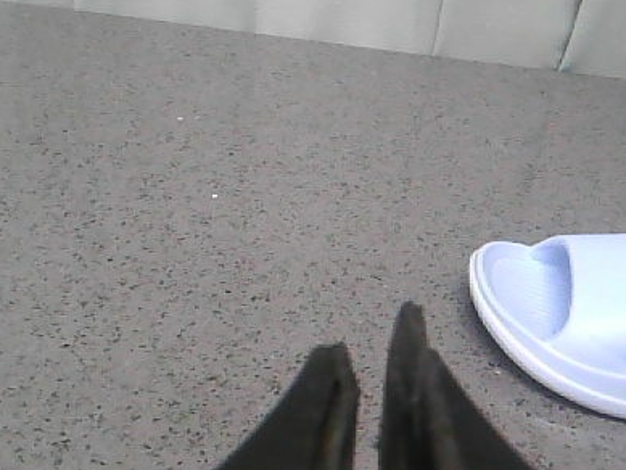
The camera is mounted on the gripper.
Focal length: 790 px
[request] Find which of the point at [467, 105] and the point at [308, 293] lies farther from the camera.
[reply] The point at [467, 105].
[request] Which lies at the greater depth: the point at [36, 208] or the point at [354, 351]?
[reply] The point at [36, 208].
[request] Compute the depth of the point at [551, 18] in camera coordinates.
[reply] Approximately 26.3 inches.
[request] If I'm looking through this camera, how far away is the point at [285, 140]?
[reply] Approximately 21.6 inches.
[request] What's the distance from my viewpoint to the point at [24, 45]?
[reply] Approximately 25.3 inches.
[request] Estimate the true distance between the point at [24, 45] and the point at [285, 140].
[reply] Approximately 9.5 inches.
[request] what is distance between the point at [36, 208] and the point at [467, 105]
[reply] Approximately 13.2 inches.
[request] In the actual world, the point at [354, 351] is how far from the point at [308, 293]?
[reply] Approximately 1.9 inches.
